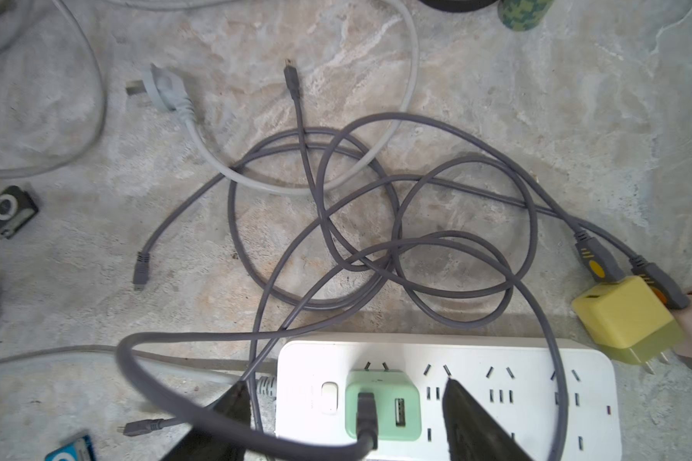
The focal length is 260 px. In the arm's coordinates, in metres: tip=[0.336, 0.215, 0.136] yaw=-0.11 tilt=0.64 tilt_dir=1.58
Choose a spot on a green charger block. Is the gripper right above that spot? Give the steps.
Green charger block: pixel (394, 390)
Going straight down, the gripper lands at: (355, 342)
Offset right in the picture ≈ 0.023 m
Offset up in the picture ≈ -0.016 m
Picture right, in the arm's axes = (cos(yaw), sin(yaw)) = (cos(-0.11), sin(-0.11)) = (0.994, -0.110)
Picture up, in the arm's axes = (-sin(yaw), cos(yaw)) = (0.110, 0.994)
Move = offset right × picture right + offset up × picture up = 0.023 × (0.994, -0.110) + (-0.016) × (0.110, 0.994) = (0.021, -0.018) m
New position = tip + move = (0.336, 0.215) + (0.021, -0.018) = (0.357, 0.197) m
Distance to move = √(0.021² + (-0.018)²) = 0.028 m
Lined up (within 0.02 m)? 0.028 ≥ 0.02, so no
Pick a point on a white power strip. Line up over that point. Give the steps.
White power strip: pixel (502, 368)
Going straight down, the gripper lands at: (355, 342)
Offset right in the picture ≈ 0.101 m
Offset up in the picture ≈ -0.014 m
Picture right, in the arm's axes = (cos(yaw), sin(yaw)) = (cos(-0.11), sin(-0.11)) = (0.994, -0.110)
Picture up, in the arm's axes = (-sin(yaw), cos(yaw)) = (0.110, 0.994)
Move = offset right × picture right + offset up × picture up = 0.101 × (0.994, -0.110) + (-0.014) × (0.110, 0.994) = (0.099, -0.025) m
New position = tip + move = (0.336, 0.215) + (0.099, -0.025) = (0.435, 0.190) m
Distance to move = √(0.099² + (-0.025)²) = 0.102 m
Already lined up (within 0.02 m)? 0.102 ≥ 0.02, so no
